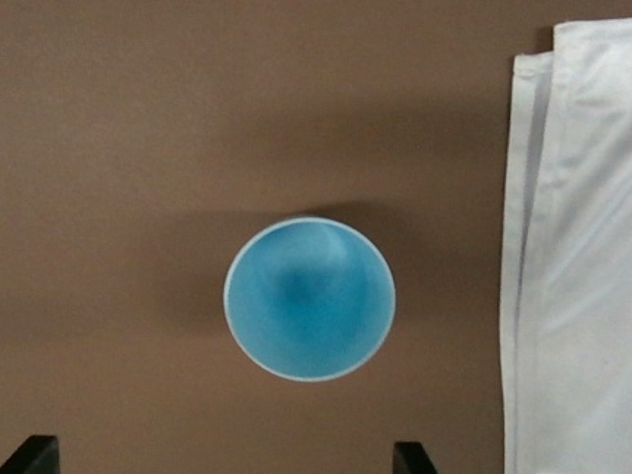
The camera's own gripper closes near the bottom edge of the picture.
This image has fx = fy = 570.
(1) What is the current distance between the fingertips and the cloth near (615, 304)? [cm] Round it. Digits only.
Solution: 28
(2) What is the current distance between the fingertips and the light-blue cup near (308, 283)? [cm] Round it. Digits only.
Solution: 18
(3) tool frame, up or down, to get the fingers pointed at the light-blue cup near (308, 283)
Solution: up
